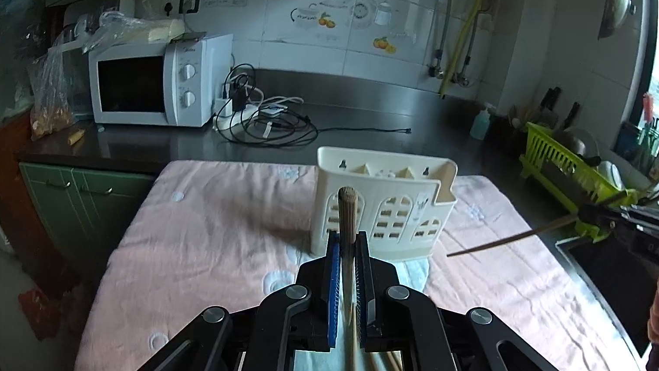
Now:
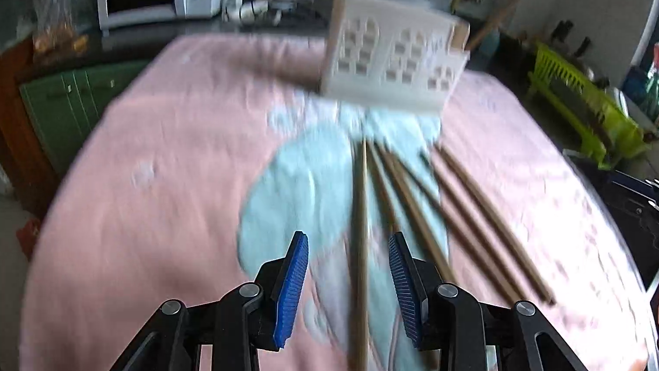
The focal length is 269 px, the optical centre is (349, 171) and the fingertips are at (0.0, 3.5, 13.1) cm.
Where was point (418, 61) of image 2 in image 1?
[405, 221]
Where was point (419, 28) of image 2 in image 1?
[404, 194]
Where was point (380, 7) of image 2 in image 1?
[364, 180]
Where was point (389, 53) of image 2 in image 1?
[376, 219]
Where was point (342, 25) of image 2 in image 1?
[327, 199]
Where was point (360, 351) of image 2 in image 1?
out of view
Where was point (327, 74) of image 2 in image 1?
[316, 237]
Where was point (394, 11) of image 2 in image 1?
[378, 182]
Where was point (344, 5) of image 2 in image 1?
[327, 180]
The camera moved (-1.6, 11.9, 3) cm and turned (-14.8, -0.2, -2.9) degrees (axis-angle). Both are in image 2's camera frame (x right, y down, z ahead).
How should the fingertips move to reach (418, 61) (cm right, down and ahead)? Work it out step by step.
Match in image 1: (405, 221)
Lens distortion: too large to triangulate
Depth ≈ 31.5 cm
Right of the camera ≈ 8.8 cm
Down from the camera ≈ -14.0 cm
Offset = (right, down, depth) − fingertips = (8.8, -14.0, 31.5) − (0.0, 3.5, 13.1) = (8.8, -17.5, 18.4) cm
Between the fingers? no
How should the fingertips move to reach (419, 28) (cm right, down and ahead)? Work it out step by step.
Match in image 1: (404, 194)
Lens distortion: too large to triangulate
Depth ≈ 28.1 cm
Right of the camera ≈ 8.4 cm
Down from the camera ≈ -17.0 cm
Offset = (right, down, depth) − fingertips = (8.4, -17.0, 28.1) − (0.0, 3.5, 13.1) = (8.4, -20.5, 15.0) cm
Between the fingers? no
